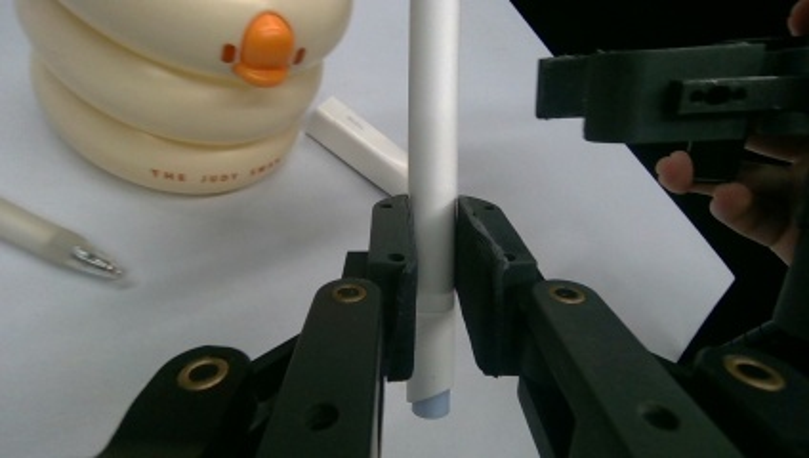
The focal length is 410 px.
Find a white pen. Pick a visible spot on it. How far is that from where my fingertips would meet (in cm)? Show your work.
Where the fingertips would meet: pixel (442, 253), depth ≈ 11.2 cm
White pen: pixel (29, 231), depth ≈ 13.6 cm
Forward = object depth − fingertip depth = 13.6 − 11.2 = 2.4 cm
Right of the fingertips ≈ -13.5 cm
Down from the fingertips ≈ -0.6 cm
Straight-line distance = √(forward² + right² + down²) = √(2.4² + (-13.5)² + (-0.6)²) = 13.7 cm
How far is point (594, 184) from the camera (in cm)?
38.1
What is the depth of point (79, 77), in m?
0.126
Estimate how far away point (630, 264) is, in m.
0.339
